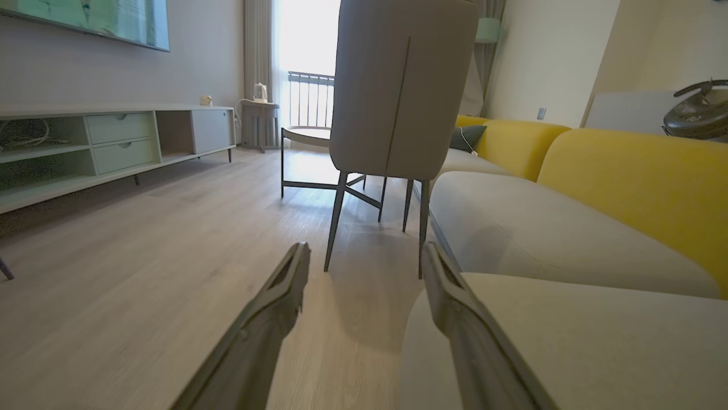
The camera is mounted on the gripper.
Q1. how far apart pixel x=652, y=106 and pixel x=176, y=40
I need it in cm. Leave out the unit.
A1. 334

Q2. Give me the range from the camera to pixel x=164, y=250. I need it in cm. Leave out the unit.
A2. 114

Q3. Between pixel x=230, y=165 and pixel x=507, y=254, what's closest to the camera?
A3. pixel x=507, y=254

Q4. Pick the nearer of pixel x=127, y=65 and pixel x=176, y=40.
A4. pixel x=127, y=65

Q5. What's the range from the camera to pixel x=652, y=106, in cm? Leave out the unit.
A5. 139

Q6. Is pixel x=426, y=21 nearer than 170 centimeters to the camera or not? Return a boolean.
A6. True

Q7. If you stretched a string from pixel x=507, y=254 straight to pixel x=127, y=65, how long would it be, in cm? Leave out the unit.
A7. 259

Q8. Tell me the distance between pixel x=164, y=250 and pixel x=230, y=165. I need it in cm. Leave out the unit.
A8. 163

